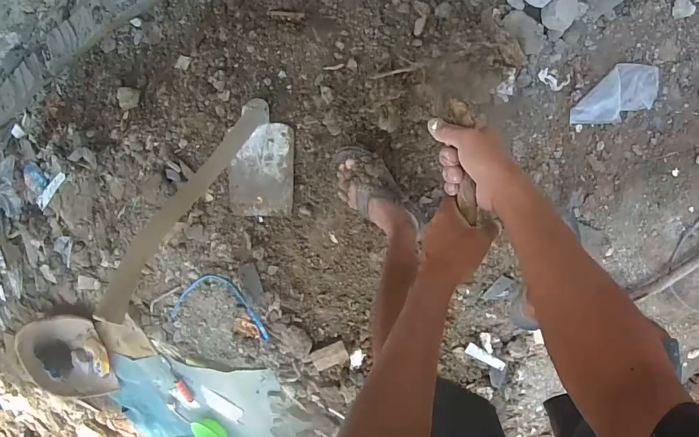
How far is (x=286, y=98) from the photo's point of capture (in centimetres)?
92.3

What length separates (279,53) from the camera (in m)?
0.905

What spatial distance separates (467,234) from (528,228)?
2.97 inches

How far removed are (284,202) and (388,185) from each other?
261mm

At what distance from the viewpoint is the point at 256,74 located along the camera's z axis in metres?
0.935

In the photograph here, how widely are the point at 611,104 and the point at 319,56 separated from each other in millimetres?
644

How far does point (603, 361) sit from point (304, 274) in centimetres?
84.2

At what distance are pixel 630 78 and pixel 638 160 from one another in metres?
0.200

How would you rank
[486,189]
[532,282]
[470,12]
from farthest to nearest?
[470,12] > [486,189] > [532,282]

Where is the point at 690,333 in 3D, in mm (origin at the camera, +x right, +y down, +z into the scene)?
(1023, 329, 938)

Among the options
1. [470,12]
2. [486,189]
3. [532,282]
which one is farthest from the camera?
[470,12]

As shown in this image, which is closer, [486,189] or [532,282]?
[532,282]

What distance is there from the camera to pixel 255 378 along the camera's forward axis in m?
1.219

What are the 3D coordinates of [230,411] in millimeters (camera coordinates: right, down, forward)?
(-442, 640, 1323)

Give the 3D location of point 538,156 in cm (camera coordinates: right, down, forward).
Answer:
(41.2, -14.7, 86.6)

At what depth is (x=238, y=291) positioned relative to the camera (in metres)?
1.066

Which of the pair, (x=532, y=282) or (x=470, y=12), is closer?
(x=532, y=282)

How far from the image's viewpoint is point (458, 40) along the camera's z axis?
774mm

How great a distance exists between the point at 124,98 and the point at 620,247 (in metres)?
1.332

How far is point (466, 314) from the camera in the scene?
1028 mm

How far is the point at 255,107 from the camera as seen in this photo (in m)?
0.902

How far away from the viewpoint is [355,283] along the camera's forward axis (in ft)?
3.469
